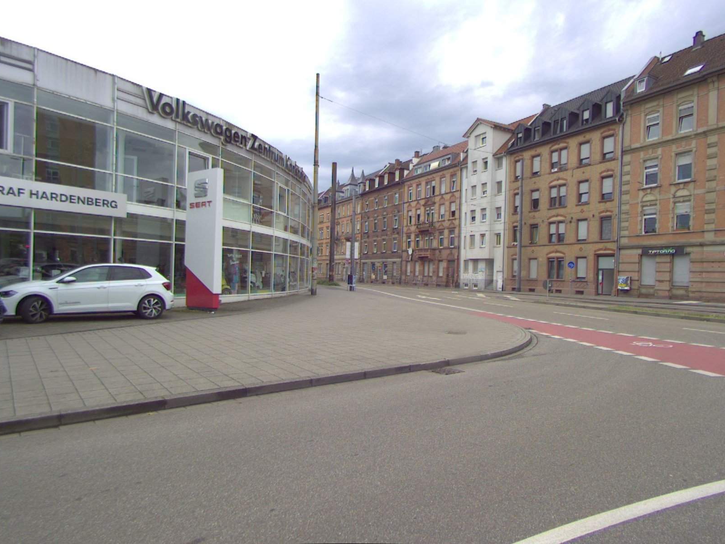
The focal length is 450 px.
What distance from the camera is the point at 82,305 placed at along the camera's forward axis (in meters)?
10.9

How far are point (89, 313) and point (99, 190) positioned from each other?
3977mm

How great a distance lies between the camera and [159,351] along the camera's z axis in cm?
730

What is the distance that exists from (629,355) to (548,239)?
36.5m

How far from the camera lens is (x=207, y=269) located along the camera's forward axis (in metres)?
14.8

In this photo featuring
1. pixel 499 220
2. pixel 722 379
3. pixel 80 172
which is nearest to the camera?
pixel 722 379

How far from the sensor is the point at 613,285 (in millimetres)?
37562

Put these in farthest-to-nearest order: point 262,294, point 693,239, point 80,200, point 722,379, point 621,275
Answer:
1. point 621,275
2. point 693,239
3. point 262,294
4. point 80,200
5. point 722,379

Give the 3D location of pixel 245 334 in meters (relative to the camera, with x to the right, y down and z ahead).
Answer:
(-2.47, 1.27, 9.37)

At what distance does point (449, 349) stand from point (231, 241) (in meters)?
14.6

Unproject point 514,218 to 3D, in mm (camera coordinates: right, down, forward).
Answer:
(15882, -5353, 47080)

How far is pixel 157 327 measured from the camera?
985 centimetres

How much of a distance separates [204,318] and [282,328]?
2655 mm

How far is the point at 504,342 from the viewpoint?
9.96 meters

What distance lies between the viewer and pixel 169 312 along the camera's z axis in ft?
41.9

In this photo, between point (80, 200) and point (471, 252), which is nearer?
point (80, 200)

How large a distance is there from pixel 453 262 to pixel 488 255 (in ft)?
16.8

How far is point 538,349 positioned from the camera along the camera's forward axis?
974 cm

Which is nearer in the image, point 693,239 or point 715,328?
point 715,328

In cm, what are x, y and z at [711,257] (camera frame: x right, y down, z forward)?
(2414, -94, 3136)

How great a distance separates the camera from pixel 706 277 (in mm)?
31631

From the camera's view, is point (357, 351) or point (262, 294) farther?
point (262, 294)

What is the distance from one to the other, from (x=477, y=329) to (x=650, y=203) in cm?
3063
